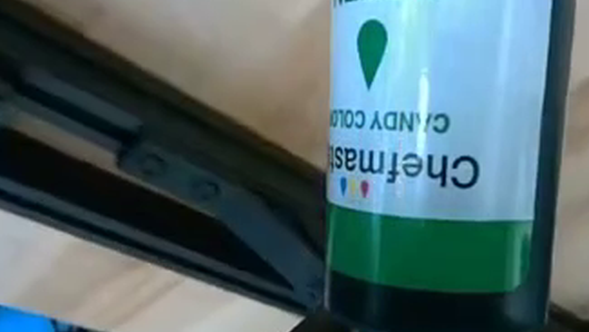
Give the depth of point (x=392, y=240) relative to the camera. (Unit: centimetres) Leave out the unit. 7
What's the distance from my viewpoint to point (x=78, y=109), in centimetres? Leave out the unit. 18
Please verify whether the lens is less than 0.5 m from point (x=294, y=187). yes
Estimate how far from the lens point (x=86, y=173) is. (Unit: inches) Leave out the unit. 8
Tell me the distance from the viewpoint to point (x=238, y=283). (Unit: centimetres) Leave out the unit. 25
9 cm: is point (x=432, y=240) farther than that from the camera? no
